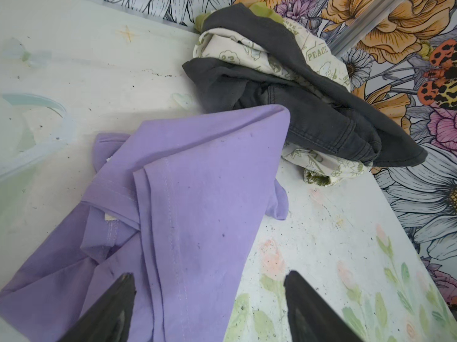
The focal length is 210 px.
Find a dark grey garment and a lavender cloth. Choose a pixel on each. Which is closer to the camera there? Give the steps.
Dark grey garment: pixel (338, 126), depth ≈ 30.6 cm
Lavender cloth: pixel (186, 187), depth ≈ 19.2 cm
Compare the depths: 19.2 < 30.6
Answer: lavender cloth
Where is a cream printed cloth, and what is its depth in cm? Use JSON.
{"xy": [221, 44], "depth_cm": 31.9}
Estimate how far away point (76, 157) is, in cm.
22.2
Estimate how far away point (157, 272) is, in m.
0.171
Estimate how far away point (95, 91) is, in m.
0.266
